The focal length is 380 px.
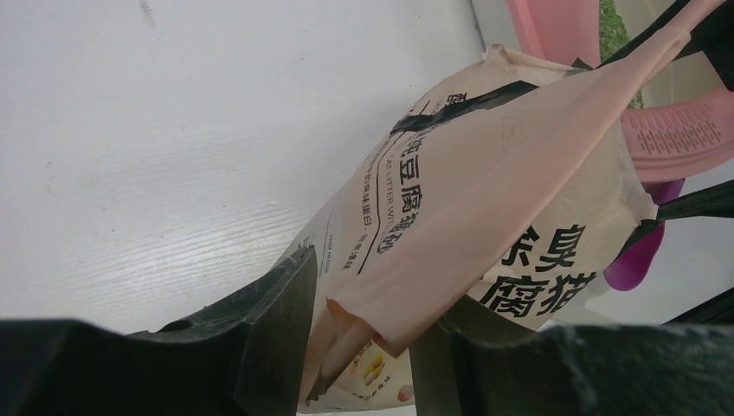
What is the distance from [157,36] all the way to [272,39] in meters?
0.10

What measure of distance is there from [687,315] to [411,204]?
48.4 cm

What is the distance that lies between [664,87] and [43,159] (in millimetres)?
661

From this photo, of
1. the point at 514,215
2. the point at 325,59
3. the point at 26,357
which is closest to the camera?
the point at 26,357

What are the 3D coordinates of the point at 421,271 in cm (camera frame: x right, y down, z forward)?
(1.3, 1.6, 10.0)

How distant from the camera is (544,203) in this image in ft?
0.34

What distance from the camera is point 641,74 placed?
4.41 inches

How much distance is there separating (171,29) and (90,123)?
0.11 metres

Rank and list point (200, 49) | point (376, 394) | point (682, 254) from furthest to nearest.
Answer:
point (682, 254), point (200, 49), point (376, 394)

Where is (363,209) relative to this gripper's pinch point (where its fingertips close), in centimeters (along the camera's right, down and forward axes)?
(0.1, -1.8, 2.4)

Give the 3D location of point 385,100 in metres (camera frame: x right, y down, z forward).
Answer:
(0.014, -0.112, 0.376)

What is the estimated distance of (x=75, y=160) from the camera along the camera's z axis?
0.28 m

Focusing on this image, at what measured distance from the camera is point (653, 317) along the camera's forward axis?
0.43 metres

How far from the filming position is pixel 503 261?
0.16 metres

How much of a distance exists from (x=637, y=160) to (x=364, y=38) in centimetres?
28.6

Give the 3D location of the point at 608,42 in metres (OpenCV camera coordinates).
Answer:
(0.314, -0.226, 0.493)

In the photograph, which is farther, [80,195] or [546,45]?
[546,45]

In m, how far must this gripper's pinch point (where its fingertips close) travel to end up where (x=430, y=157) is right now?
0.05

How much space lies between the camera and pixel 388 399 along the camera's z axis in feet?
0.68

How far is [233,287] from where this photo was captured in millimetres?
297

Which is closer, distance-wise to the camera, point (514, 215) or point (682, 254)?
point (514, 215)

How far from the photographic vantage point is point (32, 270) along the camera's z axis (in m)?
0.26

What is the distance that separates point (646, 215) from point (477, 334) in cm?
14.8

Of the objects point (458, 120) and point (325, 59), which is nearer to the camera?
point (458, 120)

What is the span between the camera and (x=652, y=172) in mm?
353

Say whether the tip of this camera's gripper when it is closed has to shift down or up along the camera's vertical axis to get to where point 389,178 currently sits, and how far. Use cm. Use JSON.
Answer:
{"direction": "up", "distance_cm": 3.2}

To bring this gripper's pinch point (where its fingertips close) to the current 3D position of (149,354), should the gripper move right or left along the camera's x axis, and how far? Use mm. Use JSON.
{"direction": "left", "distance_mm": 21}
